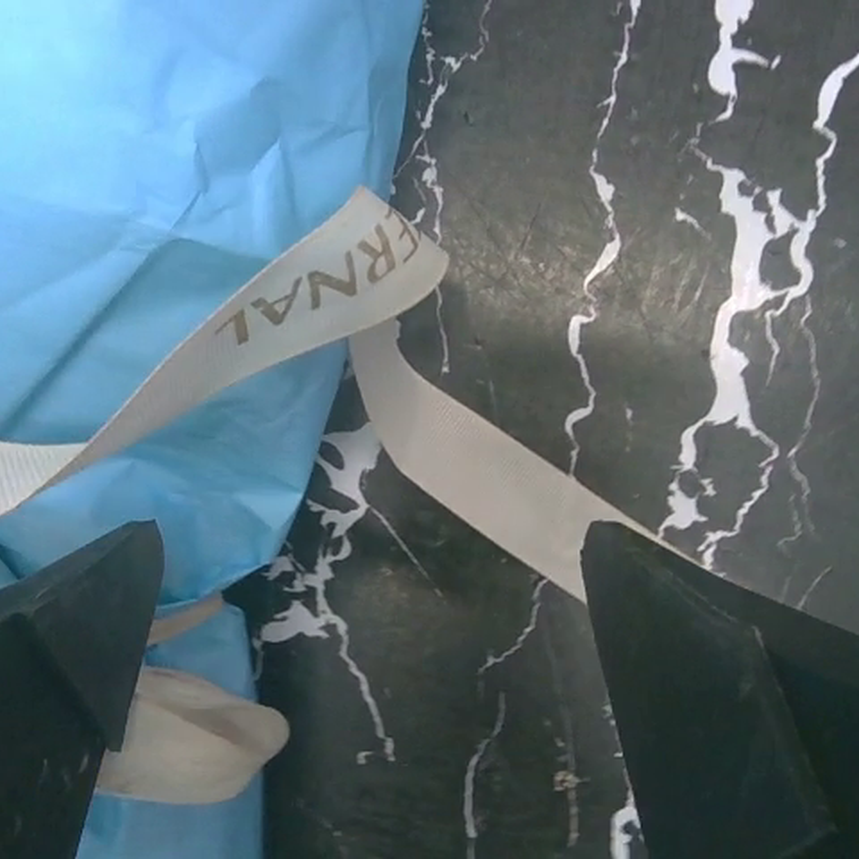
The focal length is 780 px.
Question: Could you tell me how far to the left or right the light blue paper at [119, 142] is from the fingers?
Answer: 33 millimetres left.

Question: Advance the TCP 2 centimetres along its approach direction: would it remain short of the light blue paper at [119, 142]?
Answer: Yes.

